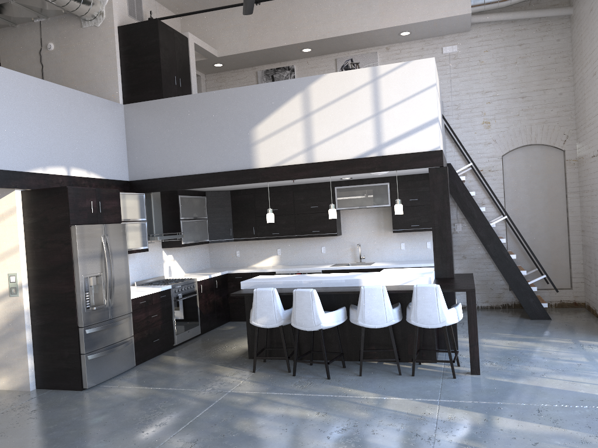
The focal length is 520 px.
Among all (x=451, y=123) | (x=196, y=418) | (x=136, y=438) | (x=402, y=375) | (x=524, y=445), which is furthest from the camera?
(x=451, y=123)

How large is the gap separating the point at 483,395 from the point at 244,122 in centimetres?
440

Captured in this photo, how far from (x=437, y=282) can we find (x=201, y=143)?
3643 millimetres

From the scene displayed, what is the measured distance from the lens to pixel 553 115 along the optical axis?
823 cm

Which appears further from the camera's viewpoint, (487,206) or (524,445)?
(487,206)

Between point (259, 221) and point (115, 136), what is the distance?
9.31ft

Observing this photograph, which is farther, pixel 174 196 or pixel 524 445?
pixel 174 196

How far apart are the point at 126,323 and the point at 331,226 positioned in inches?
149

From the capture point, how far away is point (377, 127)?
6370 mm

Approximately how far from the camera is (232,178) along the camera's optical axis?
274 inches

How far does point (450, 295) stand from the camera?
6176mm

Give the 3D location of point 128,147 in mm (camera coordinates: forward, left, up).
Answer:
(7459, 2452, 1213)

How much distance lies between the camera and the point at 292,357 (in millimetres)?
6211

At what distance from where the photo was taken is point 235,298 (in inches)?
350

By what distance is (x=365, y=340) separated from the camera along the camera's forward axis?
5935mm

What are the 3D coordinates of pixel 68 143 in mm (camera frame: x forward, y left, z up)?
(6356, 2835, 1084)

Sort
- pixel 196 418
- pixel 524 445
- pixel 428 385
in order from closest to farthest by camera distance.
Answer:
pixel 524 445 → pixel 196 418 → pixel 428 385

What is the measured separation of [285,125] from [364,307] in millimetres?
2704

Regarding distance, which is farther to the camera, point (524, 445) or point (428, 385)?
point (428, 385)

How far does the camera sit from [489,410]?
4.26 m

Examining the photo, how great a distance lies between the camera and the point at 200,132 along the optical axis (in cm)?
710

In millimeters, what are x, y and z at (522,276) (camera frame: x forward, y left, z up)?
(7570, -3274, -647)

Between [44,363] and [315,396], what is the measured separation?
9.98ft
